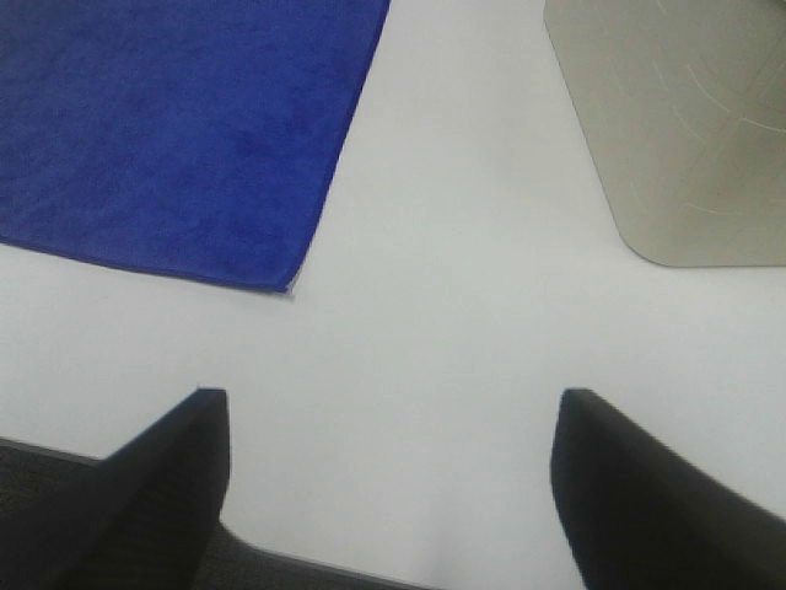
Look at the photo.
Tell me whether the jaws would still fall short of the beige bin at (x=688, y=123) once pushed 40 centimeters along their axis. no
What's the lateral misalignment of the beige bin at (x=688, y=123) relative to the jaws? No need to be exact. right by 16 centimeters
